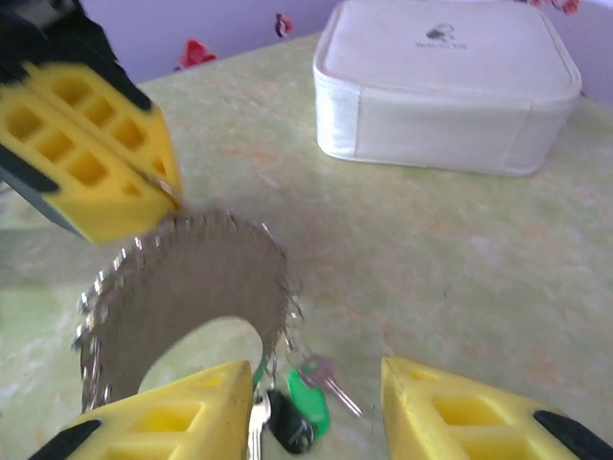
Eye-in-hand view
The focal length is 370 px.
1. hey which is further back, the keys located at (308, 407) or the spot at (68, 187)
keys located at (308, 407)
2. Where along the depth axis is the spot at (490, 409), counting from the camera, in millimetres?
68
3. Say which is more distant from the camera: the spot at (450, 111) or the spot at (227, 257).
spot at (450, 111)
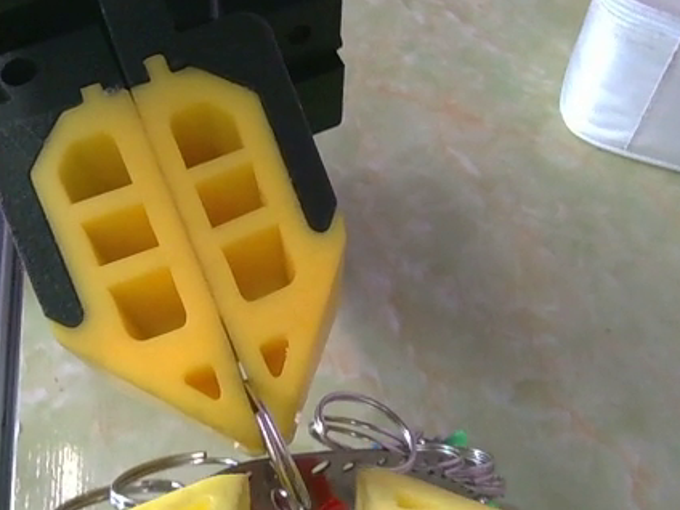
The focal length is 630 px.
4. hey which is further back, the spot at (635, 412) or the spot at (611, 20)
spot at (611, 20)
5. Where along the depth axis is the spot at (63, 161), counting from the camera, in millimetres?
98
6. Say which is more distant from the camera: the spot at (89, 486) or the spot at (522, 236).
spot at (522, 236)
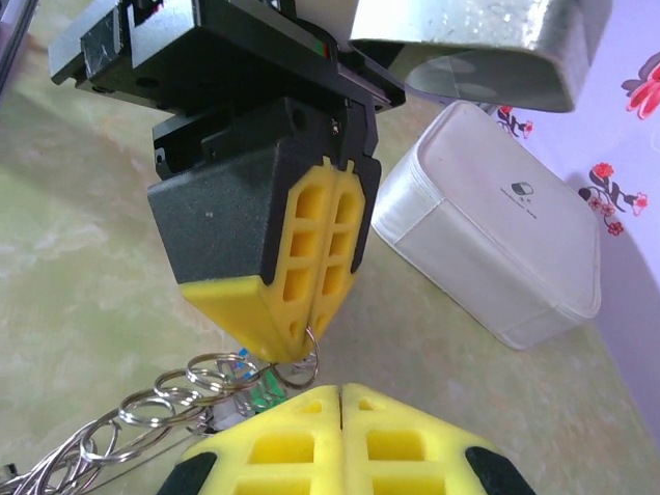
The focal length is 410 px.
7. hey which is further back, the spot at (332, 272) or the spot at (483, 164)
spot at (483, 164)
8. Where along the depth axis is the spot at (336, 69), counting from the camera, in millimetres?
117
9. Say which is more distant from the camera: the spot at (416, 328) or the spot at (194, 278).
spot at (416, 328)
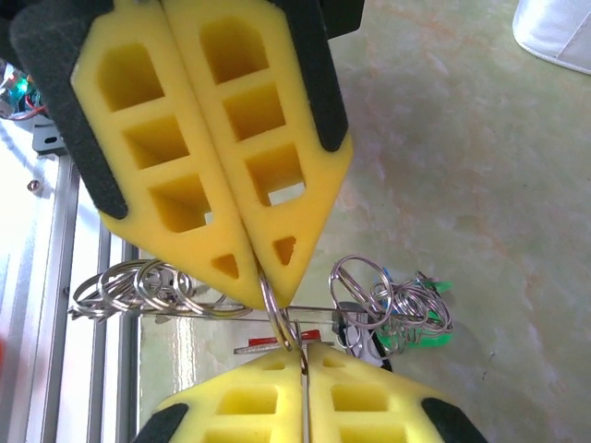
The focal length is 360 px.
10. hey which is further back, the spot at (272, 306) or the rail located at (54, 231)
rail located at (54, 231)
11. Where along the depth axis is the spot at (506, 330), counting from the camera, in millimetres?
230
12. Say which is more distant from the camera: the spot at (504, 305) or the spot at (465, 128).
spot at (465, 128)
